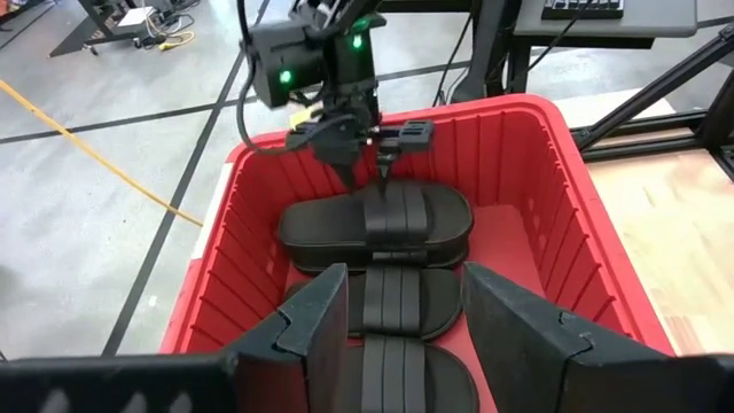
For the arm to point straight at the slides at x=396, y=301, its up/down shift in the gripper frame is 22.1cm down.
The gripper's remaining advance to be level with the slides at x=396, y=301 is 31.9cm.
